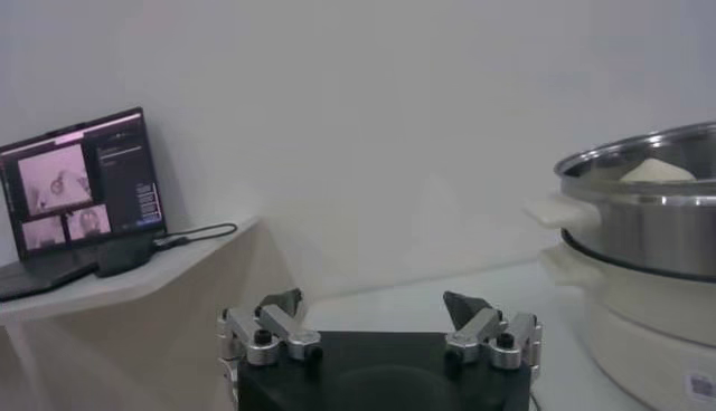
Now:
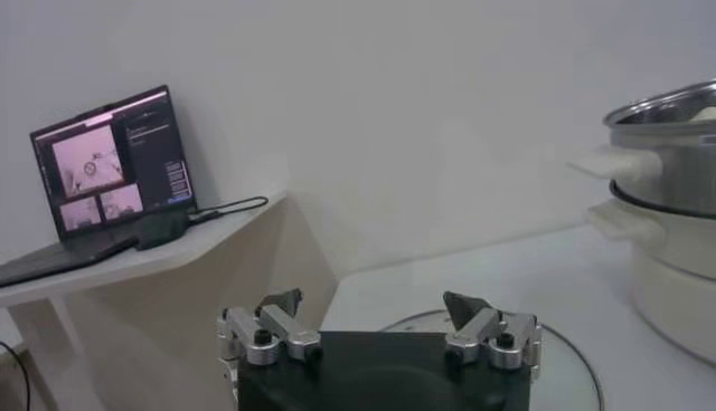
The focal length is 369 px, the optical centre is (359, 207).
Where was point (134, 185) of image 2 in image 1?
[102, 206]
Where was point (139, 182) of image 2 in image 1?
[107, 203]
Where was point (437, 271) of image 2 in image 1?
[405, 302]
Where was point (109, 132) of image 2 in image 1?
[79, 151]
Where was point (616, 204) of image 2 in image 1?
[565, 249]
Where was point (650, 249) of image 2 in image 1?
[595, 294]
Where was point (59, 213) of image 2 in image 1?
[21, 232]
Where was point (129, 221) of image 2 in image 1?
[95, 242]
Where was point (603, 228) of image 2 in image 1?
[553, 272]
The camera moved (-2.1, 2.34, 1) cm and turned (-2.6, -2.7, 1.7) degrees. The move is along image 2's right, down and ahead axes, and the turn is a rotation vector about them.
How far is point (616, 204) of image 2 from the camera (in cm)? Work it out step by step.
Match in image 1: (565, 249)
Lens distortion: small
With the camera's turn undone = (565, 249) rotated by (2.6, 2.7, -1.7) degrees = (589, 227)
Shift in x = 589 - 616 = -27 px
Pixels from centre = 589 - 359 = 230 px
Depth = (focal length * move right - pixels from centre * move ahead) / shift = (369 * (-2.1) - 230 * 1) / (-27) = (-774.9 - 230) / (-27) = -1004.9 / (-27) = 37.2 cm
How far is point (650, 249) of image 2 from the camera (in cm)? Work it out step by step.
Match in image 1: (595, 294)
Lens distortion: small
With the camera's turn undone = (595, 294) rotated by (2.6, 2.7, -1.7) degrees = (620, 272)
Shift in x = 620 - 650 = -30 px
Pixels from centre = 620 - 359 = 261 px
Depth = (focal length * move right - pixels from centre * move ahead) / shift = (369 * (-2.1) - 261 * 1) / (-30) = (-774.9 - 261) / (-30) = -1035.9 / (-30) = 34.5 cm
